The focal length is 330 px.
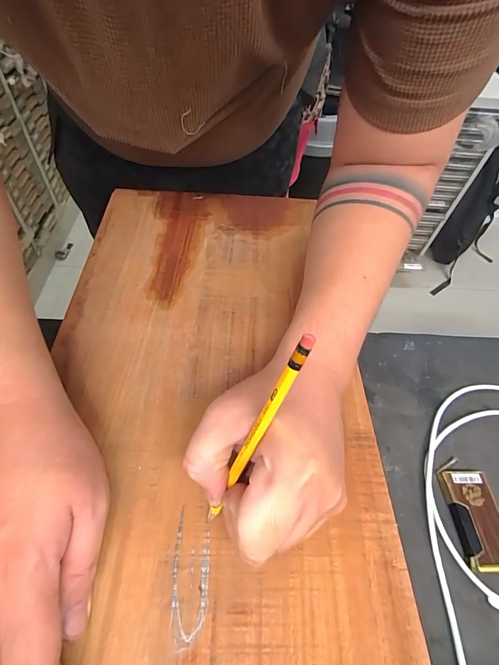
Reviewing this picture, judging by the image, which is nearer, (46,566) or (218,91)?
(46,566)

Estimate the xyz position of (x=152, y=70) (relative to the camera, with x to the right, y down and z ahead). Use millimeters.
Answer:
(-68, -182, 225)

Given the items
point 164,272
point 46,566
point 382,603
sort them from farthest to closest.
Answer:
point 164,272 > point 382,603 > point 46,566

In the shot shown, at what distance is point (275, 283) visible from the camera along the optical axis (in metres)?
0.374

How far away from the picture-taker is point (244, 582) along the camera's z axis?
215mm

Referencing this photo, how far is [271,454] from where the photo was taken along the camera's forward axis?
0.588ft

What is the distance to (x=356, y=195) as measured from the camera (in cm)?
30.3

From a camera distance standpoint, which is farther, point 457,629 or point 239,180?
point 239,180

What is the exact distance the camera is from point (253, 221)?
439 mm

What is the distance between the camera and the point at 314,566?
0.225m

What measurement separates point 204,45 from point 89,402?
0.271 m

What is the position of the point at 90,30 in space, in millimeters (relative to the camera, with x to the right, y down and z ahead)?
(-102, -192, 204)

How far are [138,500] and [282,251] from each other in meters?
0.305

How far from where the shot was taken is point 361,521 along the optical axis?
0.805 ft

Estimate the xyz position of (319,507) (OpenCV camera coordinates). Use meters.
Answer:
(0.036, 0.091, 0.174)

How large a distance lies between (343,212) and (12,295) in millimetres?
281

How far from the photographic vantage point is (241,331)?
33.1 centimetres

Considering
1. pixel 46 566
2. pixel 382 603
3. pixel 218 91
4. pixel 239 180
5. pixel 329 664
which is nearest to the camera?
pixel 46 566

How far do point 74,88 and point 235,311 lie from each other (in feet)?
0.737

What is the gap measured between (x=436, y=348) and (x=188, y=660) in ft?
1.157

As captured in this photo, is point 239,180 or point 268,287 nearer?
point 268,287

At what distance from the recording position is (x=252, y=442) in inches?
7.56

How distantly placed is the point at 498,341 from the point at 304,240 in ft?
0.837
